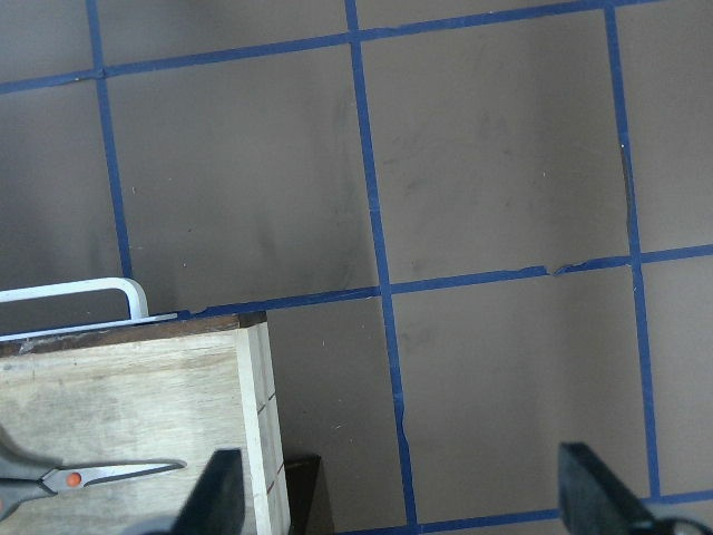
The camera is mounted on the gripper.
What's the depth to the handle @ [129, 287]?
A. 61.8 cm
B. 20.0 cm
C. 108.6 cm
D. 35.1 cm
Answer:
D.
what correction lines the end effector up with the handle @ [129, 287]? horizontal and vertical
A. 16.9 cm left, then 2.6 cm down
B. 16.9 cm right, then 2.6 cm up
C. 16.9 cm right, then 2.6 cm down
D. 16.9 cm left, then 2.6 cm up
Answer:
D.
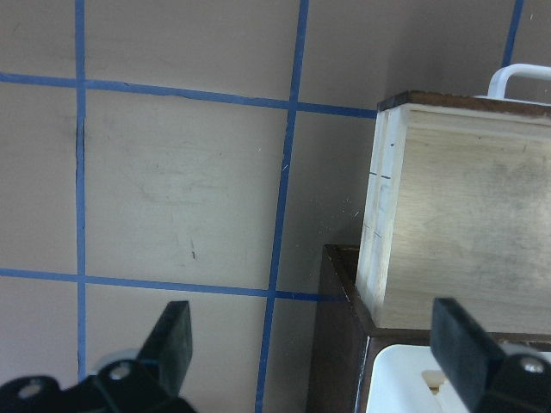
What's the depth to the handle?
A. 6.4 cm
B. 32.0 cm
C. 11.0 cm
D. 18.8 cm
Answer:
B.
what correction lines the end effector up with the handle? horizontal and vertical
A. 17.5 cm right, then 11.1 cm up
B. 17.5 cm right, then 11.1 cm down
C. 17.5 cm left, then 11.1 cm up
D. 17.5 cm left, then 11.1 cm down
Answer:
A.
